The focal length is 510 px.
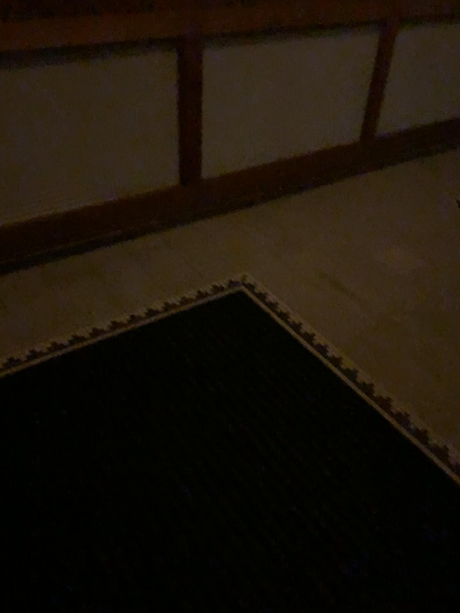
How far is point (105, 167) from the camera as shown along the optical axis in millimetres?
2320

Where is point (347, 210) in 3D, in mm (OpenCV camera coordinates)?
(664, -500, 2859)

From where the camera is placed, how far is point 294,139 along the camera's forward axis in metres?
2.91

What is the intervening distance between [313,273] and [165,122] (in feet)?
3.22

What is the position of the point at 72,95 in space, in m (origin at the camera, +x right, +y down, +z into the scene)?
(-0.64, -0.83, 2.07)

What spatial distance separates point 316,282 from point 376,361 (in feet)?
1.68

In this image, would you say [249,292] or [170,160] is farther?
[170,160]

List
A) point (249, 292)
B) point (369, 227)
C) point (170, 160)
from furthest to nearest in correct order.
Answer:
1. point (369, 227)
2. point (170, 160)
3. point (249, 292)

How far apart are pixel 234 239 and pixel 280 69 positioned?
0.90 meters

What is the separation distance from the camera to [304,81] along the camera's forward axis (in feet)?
8.93

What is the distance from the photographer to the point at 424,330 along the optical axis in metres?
2.06

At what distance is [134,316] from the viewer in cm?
204

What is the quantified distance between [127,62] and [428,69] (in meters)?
2.13

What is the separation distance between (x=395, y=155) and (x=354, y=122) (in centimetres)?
48

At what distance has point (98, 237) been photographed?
245cm

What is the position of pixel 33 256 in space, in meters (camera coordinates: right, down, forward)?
(-0.89, -0.20, 2.32)

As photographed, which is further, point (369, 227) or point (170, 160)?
point (369, 227)

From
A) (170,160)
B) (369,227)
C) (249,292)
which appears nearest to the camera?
(249,292)

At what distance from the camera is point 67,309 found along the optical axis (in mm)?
2064

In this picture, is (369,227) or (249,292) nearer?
(249,292)

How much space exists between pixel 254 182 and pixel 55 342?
4.91ft

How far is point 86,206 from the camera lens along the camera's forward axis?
2361 millimetres

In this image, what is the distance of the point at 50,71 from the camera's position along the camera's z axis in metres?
1.98
